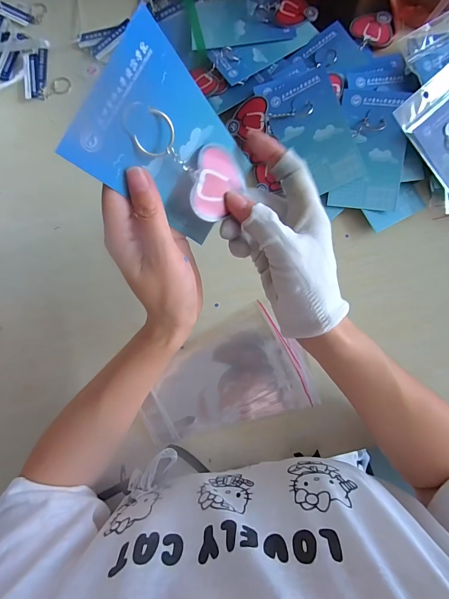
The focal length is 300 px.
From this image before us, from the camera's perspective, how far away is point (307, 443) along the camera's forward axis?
0.34 meters

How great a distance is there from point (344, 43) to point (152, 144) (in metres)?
0.35

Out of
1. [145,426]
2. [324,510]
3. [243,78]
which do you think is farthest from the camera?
[243,78]

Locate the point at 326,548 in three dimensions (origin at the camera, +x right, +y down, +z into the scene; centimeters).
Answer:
(6.4, 15.6, 18.9)

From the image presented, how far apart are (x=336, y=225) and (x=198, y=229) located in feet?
0.66

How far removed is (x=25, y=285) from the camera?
384 millimetres

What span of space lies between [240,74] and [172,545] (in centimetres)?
49.4

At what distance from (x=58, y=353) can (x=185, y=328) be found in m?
0.23

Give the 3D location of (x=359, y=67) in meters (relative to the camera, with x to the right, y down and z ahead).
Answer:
(0.166, -0.285, 0.372)

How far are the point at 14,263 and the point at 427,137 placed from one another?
0.52 metres

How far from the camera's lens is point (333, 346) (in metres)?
0.23

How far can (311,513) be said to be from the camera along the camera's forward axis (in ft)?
0.71

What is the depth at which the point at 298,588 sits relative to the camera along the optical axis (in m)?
0.17

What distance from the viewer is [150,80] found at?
16.3 cm

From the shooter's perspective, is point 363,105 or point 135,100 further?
point 363,105

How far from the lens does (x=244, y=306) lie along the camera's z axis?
0.37 metres

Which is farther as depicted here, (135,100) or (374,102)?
(374,102)

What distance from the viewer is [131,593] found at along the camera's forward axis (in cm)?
18.5

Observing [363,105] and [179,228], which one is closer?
[179,228]

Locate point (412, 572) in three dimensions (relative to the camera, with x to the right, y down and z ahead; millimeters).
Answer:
(104, 152, 169)

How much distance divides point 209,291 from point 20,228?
0.27 meters

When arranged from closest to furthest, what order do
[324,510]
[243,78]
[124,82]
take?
[124,82] → [324,510] → [243,78]

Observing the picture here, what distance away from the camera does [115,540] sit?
0.23m
